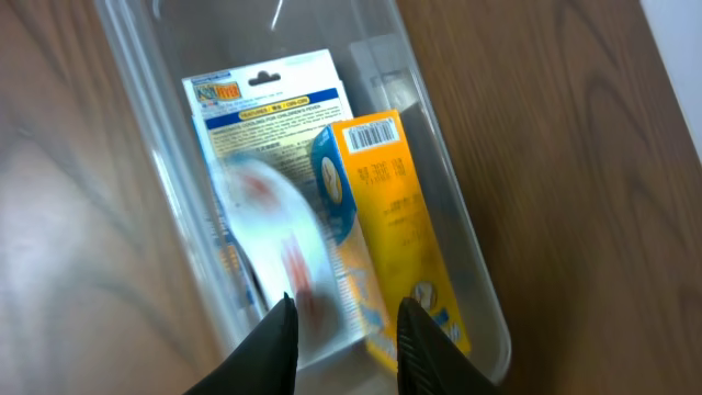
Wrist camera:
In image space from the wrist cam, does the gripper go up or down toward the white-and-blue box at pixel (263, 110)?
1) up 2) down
1
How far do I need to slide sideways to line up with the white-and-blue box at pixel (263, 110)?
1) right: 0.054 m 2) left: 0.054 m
2
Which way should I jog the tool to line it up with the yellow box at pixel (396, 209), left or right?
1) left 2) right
2
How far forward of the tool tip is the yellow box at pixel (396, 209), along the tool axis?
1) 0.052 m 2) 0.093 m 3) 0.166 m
2
